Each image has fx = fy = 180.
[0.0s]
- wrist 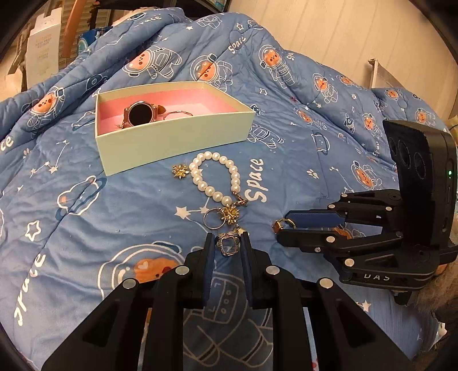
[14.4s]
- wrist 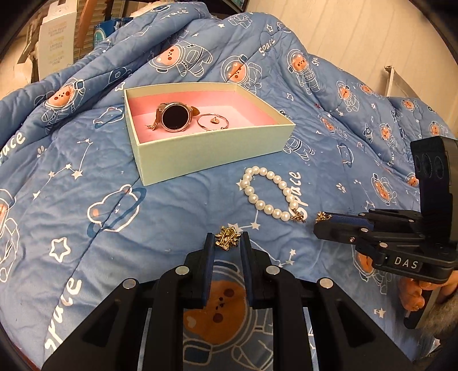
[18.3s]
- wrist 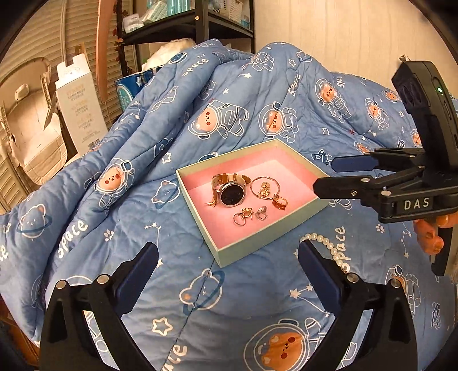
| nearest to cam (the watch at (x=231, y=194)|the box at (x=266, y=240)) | the box |
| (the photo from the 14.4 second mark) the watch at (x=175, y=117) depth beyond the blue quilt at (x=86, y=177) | 3 inches |
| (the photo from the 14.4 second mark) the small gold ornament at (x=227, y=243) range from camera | 5 inches |
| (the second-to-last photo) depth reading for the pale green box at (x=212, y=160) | 7 inches |
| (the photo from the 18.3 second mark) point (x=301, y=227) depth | 9 inches |
